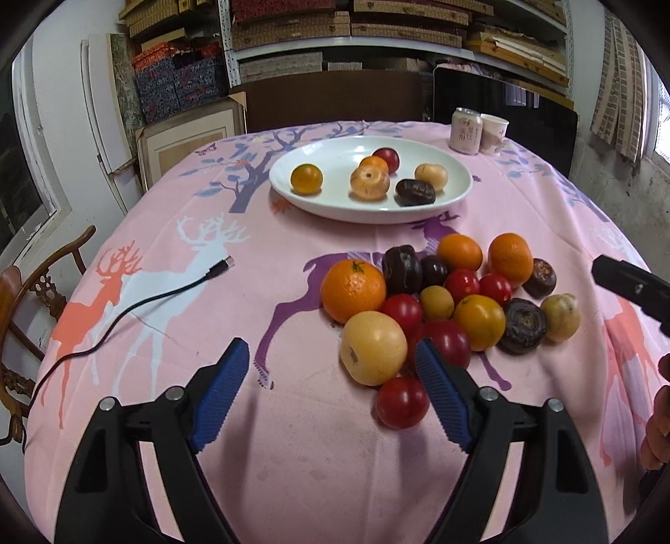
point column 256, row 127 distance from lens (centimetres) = 101.5
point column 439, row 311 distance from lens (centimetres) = 16.0
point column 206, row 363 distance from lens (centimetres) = 15.9
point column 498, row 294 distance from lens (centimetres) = 16.2
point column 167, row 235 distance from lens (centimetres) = 26.4
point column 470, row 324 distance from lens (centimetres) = 14.2
